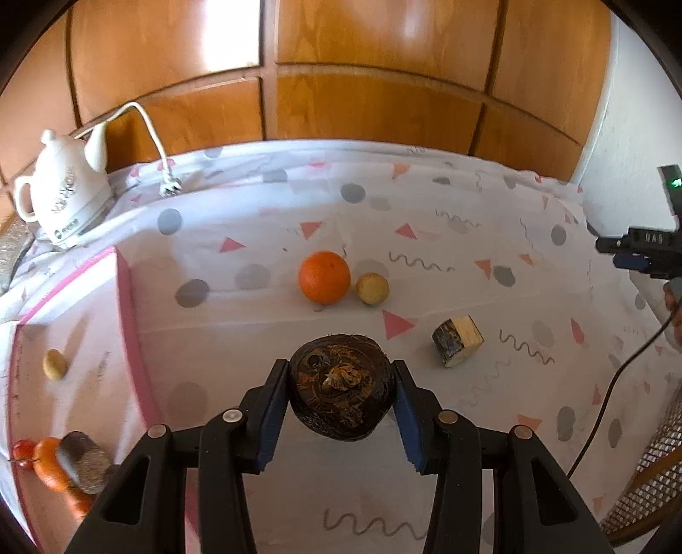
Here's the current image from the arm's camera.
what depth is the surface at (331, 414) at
9.2 centimetres

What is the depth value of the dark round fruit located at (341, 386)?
9.3 centimetres

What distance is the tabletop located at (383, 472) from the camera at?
12.4 centimetres

